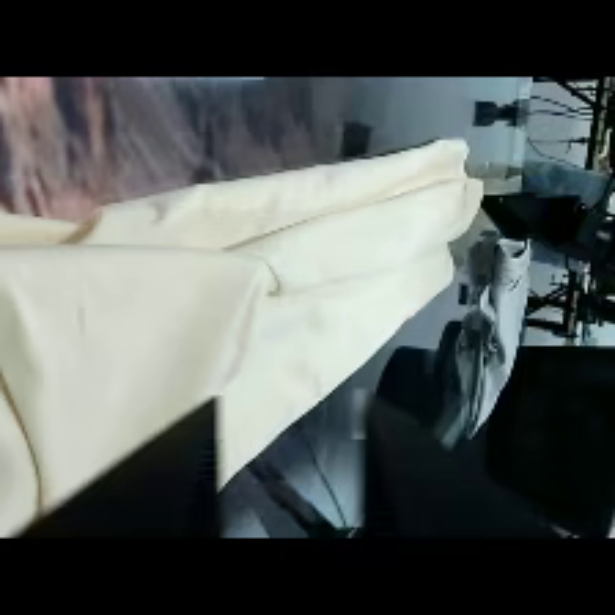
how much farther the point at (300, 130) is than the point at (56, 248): 170 mm
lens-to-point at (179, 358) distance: 371 mm
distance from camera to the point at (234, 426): 437 mm
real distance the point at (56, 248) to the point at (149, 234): 61 mm
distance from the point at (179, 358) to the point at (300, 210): 152 mm
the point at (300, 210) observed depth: 463 mm
